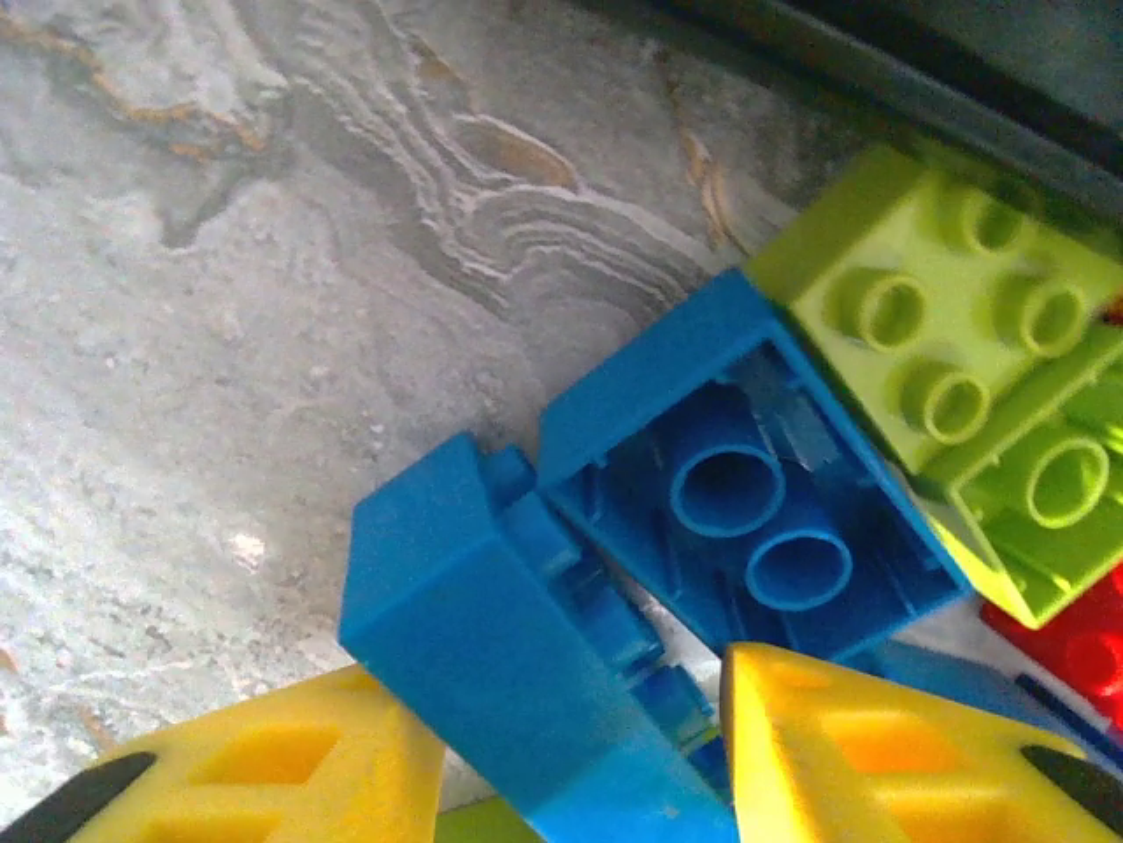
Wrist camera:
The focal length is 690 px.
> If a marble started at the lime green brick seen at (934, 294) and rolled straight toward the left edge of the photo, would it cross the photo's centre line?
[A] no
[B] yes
B
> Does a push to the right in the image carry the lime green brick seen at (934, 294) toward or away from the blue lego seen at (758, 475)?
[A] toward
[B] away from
B
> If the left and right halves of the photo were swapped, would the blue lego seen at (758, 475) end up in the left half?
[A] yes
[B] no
A
